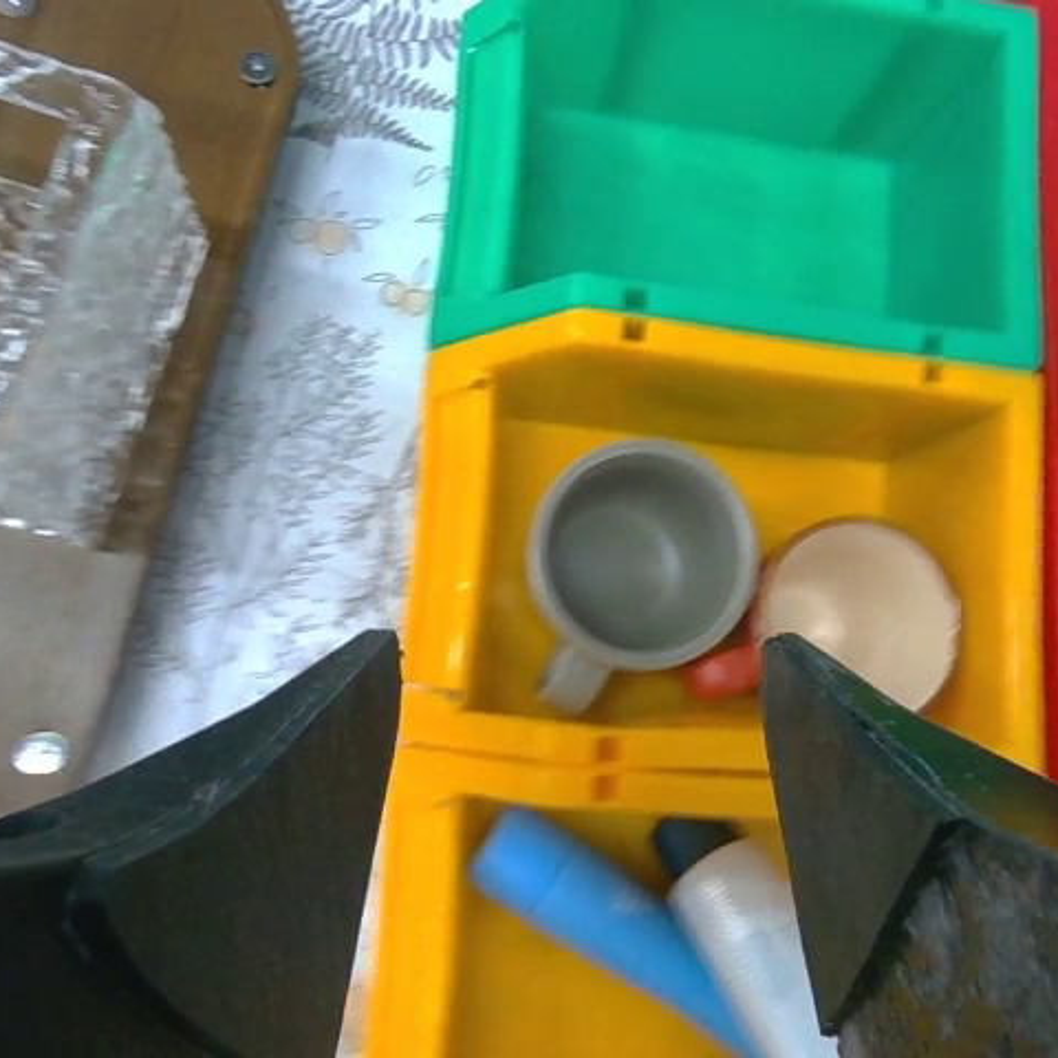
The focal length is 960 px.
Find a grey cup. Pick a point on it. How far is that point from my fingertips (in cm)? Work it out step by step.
Where the fingertips would meet: at (576, 657), depth ≈ 14.9 cm
Grey cup: at (640, 541), depth ≈ 30.1 cm
Forward = object depth - fingertip depth = 30.1 - 14.9 = 15.2 cm
Right of the fingertips ≈ 1.9 cm
Down from the fingertips ≈ -1.8 cm
Total distance = sqrt(forward^2 + right^2 + down^2) = sqrt(15.2^2 + 1.9^2 + (-1.8)^2) = 15.4 cm
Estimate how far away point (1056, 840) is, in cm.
6.9
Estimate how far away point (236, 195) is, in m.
0.299
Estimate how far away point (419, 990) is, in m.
0.258
